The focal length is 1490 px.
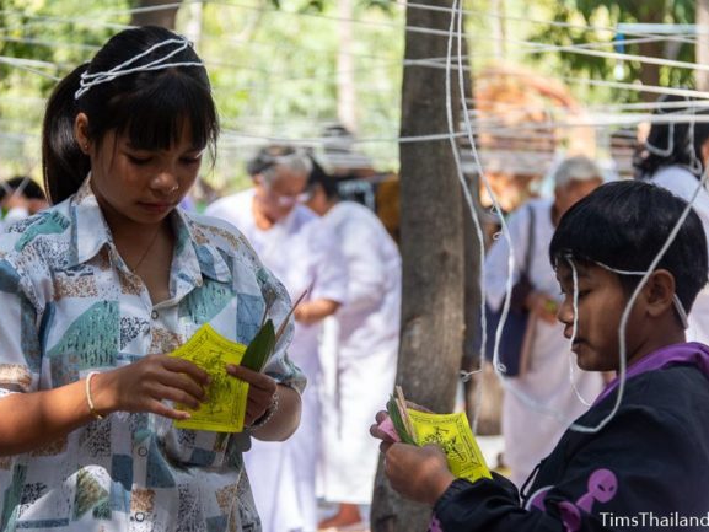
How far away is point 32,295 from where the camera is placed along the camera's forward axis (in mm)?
2682

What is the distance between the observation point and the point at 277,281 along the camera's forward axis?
121 inches

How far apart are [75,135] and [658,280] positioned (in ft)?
3.85

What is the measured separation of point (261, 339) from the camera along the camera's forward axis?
267 centimetres

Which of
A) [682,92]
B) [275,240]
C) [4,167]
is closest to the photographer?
[682,92]

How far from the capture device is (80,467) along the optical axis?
2.70 metres

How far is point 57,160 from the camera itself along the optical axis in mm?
3018

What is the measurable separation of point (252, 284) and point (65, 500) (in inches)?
22.5

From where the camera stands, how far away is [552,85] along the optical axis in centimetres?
1271

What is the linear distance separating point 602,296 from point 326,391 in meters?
6.48

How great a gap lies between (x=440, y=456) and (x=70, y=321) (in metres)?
0.71

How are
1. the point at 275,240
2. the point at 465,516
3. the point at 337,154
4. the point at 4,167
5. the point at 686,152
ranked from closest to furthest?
1. the point at 465,516
2. the point at 686,152
3. the point at 275,240
4. the point at 337,154
5. the point at 4,167

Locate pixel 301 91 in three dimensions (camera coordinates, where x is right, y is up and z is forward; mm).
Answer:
(-1021, 3373, 28770)

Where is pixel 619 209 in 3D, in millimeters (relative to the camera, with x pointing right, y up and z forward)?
(474, 101, 2656)

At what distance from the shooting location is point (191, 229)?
2968 millimetres

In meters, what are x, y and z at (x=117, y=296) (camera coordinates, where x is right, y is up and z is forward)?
(-0.44, -0.06, 2.77)

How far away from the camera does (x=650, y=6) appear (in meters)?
8.49

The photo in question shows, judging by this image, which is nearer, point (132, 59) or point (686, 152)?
point (132, 59)

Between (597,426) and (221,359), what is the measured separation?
2.28 ft

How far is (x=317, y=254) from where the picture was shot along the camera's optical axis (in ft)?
27.0

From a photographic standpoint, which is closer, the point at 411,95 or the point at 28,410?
the point at 28,410

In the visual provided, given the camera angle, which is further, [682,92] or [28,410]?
[682,92]

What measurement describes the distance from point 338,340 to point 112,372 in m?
6.43
